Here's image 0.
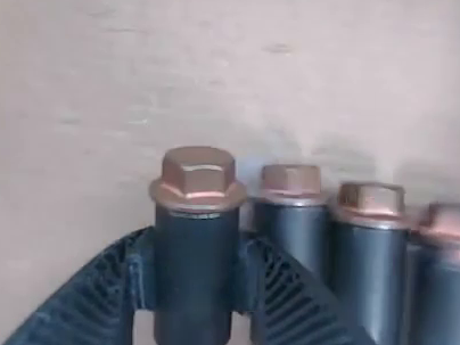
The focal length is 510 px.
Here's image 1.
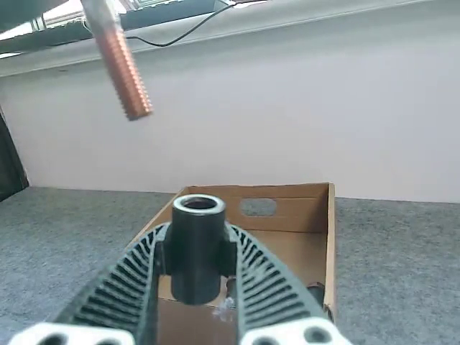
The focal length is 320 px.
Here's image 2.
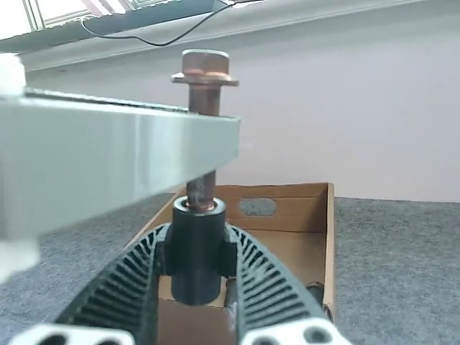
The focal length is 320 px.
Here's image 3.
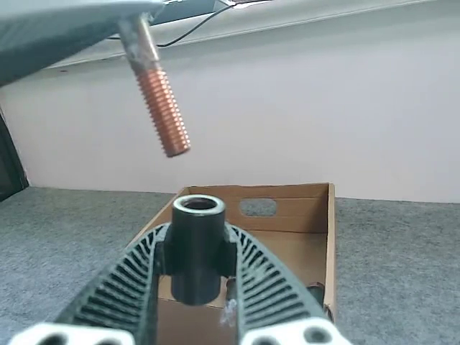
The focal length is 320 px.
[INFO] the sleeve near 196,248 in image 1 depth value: 11 centimeters
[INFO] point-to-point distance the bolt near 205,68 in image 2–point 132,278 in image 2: 6 centimeters
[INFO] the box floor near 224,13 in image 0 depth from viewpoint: 15 centimeters
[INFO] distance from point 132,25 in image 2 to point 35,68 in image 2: 25 centimeters
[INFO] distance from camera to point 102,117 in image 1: 59 centimeters
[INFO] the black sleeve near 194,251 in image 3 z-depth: 12 centimeters
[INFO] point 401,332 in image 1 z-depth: 25 centimeters
